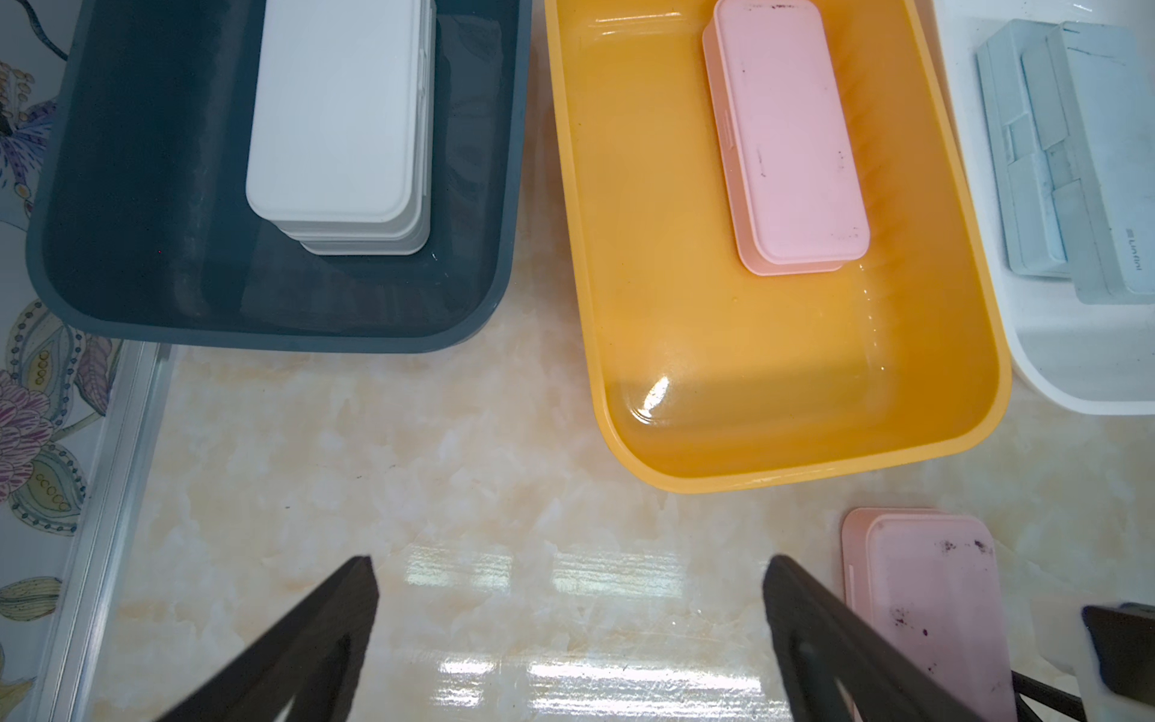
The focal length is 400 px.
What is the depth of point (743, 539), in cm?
27.9
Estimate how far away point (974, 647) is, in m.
0.247
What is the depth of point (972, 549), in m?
0.256
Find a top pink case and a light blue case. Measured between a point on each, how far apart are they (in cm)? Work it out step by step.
Top pink case: pixel (788, 159), depth ≈ 28.7 cm
Light blue case: pixel (1036, 257), depth ≈ 29.5 cm
Difference in the image plane ≈ 19.7 cm
Depth difference = 29.5 - 28.7 = 0.8 cm
Total distance = √(difference in the image plane² + depth difference²) = √(19.7² + 0.8²) = 19.7 cm
